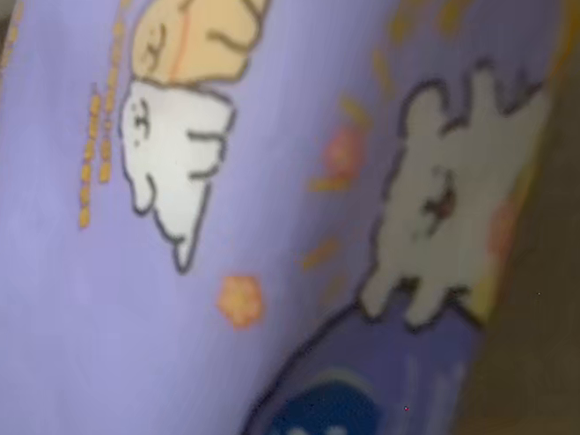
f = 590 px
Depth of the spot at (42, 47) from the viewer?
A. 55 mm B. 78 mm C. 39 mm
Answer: B. 78 mm
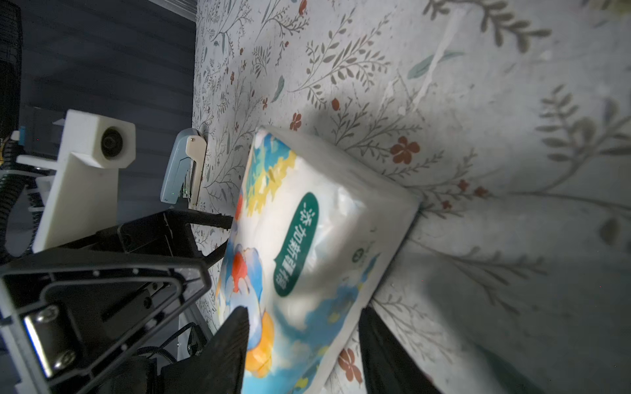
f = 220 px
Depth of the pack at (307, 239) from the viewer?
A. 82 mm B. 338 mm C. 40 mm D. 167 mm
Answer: A. 82 mm
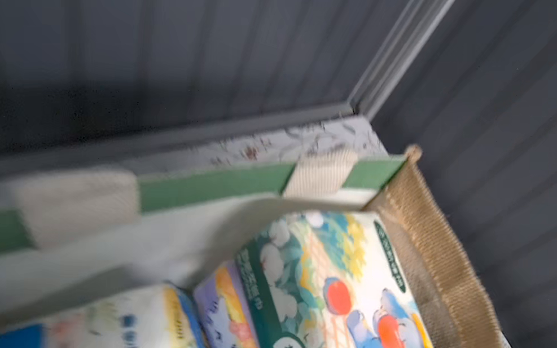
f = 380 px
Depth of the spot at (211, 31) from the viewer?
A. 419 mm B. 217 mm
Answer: A. 419 mm
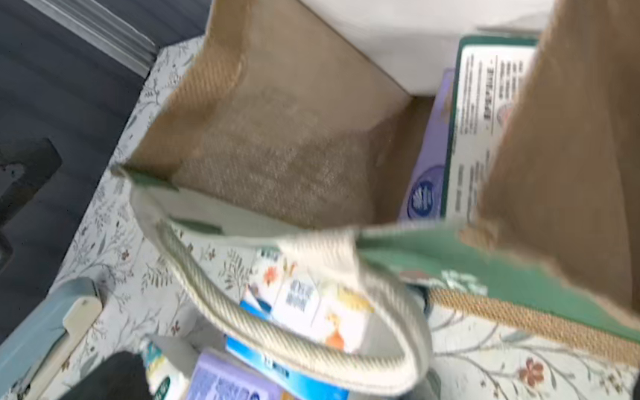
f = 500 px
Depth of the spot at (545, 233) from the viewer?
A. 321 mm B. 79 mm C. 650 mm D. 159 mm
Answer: D. 159 mm
